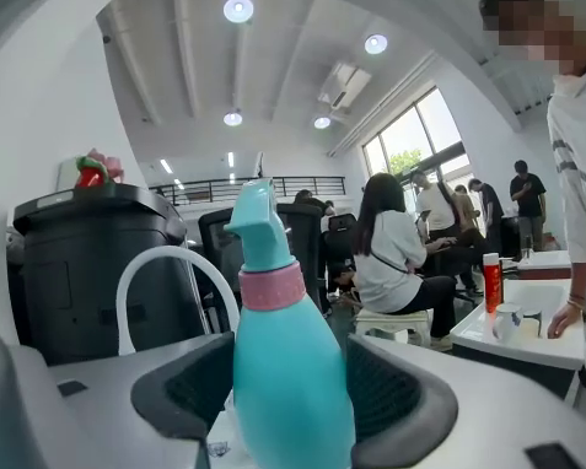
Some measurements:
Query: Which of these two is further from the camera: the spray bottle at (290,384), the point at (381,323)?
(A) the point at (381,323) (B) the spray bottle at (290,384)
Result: (A) the point at (381,323)
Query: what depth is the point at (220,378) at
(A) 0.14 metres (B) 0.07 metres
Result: (B) 0.07 metres
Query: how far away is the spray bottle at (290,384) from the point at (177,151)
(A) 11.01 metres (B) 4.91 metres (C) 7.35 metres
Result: (C) 7.35 metres
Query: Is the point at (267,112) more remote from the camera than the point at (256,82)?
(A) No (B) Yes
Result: (B) Yes
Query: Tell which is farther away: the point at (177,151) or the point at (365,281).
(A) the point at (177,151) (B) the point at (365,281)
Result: (A) the point at (177,151)
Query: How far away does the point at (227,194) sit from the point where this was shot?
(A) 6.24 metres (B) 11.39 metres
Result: (A) 6.24 metres
